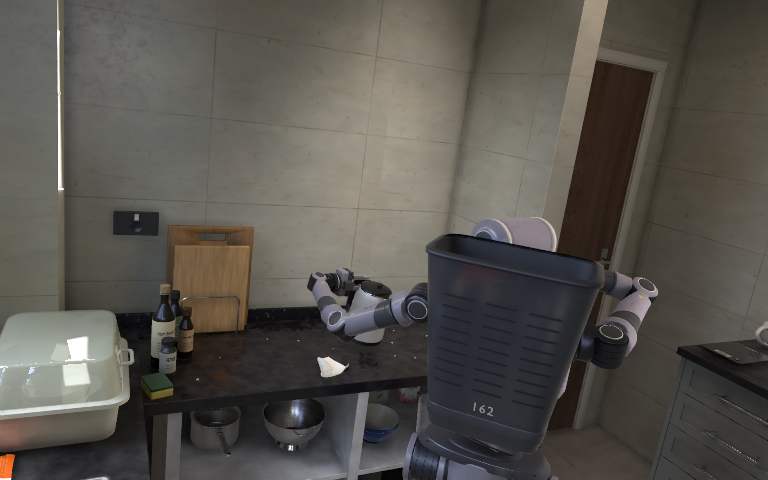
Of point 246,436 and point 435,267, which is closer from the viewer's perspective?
point 435,267

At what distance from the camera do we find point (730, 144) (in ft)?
8.672

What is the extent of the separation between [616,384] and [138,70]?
2874 mm

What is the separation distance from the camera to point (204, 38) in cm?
192.2

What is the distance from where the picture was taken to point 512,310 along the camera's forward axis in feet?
3.923

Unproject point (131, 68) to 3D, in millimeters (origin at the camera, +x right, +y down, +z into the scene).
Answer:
(-828, -562, 1855)

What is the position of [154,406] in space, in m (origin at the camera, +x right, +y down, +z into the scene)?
(-0.651, 0.472, 1.605)

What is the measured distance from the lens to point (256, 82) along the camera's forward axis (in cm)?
203.1

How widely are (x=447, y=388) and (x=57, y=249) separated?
48.40 inches

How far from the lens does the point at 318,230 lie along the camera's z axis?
2282 millimetres

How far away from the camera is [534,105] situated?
2.035 m

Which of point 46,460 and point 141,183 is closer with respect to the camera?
point 46,460

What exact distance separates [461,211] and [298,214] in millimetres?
708

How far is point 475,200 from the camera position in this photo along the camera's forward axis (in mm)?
2356

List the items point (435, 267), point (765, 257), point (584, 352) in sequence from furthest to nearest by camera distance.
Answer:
1. point (765, 257)
2. point (584, 352)
3. point (435, 267)

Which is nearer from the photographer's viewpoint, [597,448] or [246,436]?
[246,436]

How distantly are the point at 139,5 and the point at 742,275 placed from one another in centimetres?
270.0

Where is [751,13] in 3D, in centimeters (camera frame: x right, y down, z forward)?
(166.6, -102.7, 256.6)

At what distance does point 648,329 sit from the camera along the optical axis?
303.0 centimetres

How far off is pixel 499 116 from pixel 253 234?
1053 mm

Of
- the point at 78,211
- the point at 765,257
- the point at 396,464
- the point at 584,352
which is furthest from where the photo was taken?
the point at 765,257

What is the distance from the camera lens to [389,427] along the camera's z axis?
2.218 m

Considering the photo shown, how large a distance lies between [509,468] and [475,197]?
1.207m
